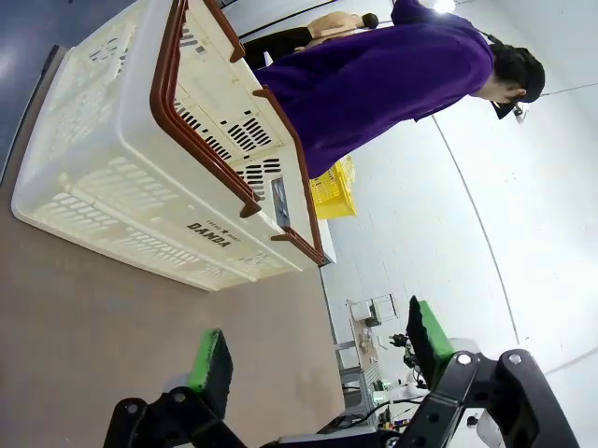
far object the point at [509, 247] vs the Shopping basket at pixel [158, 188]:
the point at [509, 247]
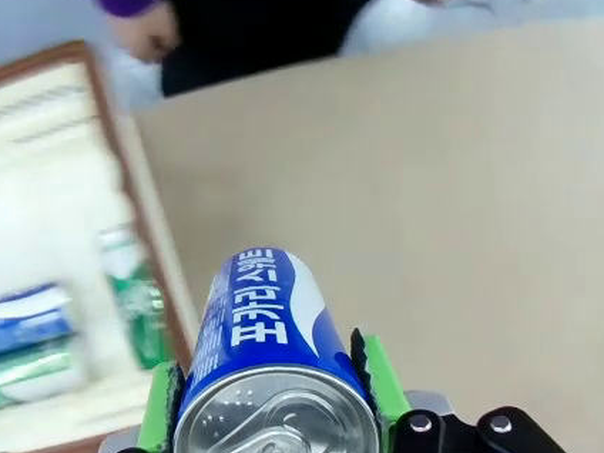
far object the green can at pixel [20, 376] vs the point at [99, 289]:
the point at [99, 289]
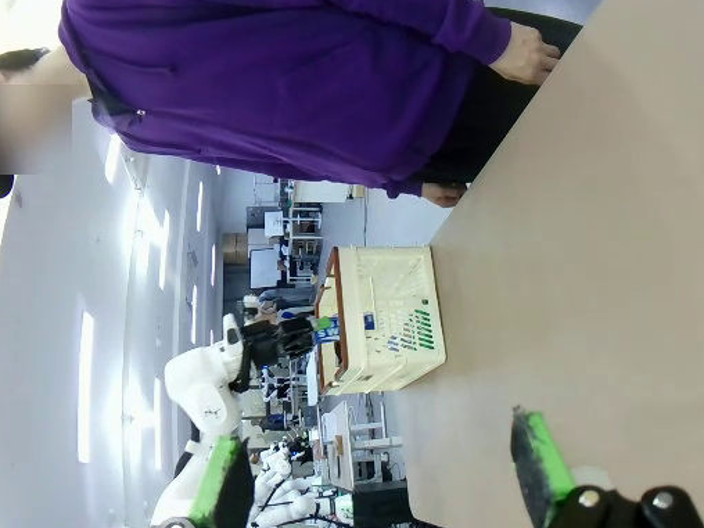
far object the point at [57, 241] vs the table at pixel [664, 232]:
the point at [57, 241]
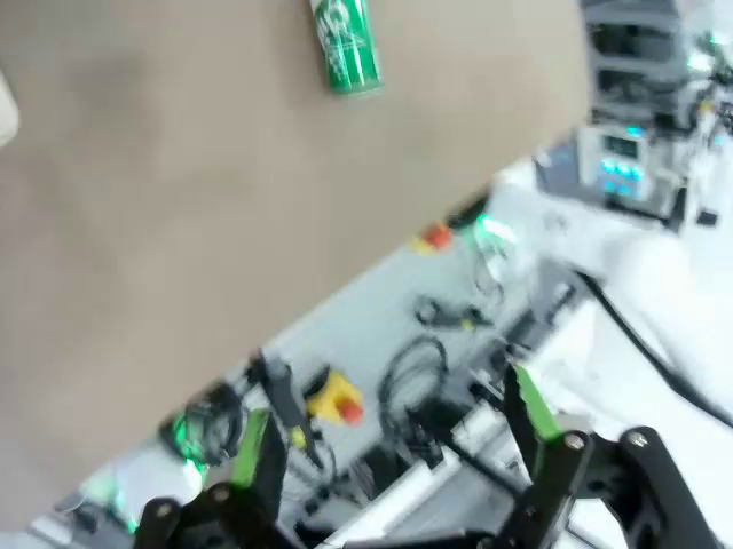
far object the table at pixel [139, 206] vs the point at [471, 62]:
the point at [471, 62]
